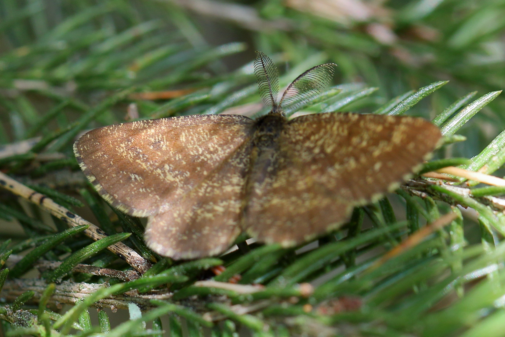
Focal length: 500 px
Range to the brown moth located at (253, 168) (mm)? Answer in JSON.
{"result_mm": 43}
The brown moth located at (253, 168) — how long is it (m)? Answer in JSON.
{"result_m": 0.029}
